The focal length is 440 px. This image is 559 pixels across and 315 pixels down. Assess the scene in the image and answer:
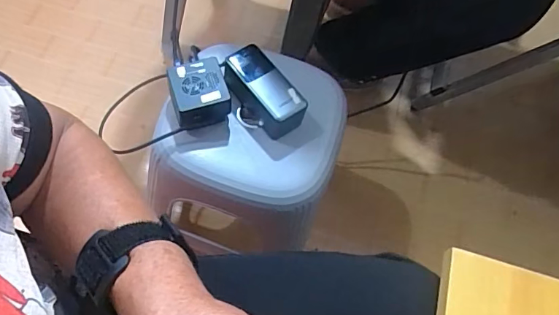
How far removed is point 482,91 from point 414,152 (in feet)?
1.165

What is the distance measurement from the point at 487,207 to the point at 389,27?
1.417ft

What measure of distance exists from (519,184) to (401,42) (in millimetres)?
555

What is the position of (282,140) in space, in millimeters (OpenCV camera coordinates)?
(-2, -22, 646)

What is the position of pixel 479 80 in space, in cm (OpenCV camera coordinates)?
(38.5, -14.8, 101.4)

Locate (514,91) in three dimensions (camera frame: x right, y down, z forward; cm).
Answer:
(57.2, -15.8, 129.1)

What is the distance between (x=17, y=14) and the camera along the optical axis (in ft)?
3.396

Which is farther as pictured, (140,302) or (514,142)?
(514,142)

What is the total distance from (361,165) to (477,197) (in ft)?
0.779

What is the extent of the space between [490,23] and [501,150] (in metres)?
0.535

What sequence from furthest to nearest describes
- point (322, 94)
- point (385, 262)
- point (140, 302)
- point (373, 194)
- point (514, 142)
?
point (514, 142)
point (373, 194)
point (322, 94)
point (385, 262)
point (140, 302)

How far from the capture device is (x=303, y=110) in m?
0.629

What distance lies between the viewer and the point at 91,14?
3.557ft

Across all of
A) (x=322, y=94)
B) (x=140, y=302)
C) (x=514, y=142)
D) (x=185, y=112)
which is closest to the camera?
(x=140, y=302)

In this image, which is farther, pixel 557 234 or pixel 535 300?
pixel 557 234

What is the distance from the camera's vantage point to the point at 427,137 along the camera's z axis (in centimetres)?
109.2

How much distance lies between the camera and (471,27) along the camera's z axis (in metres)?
0.782

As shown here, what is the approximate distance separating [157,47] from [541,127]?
3.085ft

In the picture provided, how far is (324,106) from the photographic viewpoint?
683mm

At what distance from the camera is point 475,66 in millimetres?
1119

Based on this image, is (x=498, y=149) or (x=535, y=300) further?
(x=498, y=149)

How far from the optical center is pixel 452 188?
3.354ft

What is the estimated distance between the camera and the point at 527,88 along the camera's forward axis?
1.279 meters
